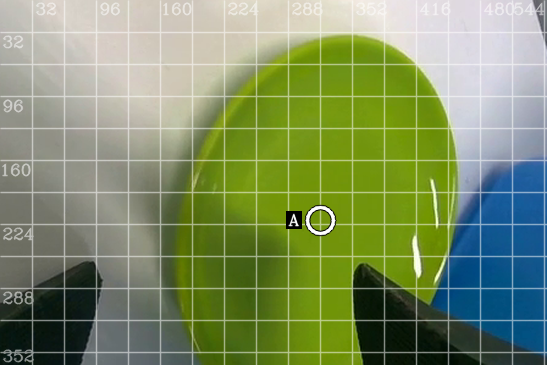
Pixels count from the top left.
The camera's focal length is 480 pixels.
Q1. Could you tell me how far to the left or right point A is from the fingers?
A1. About 3.8 cm right.

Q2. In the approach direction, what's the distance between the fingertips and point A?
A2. 4.3 cm.

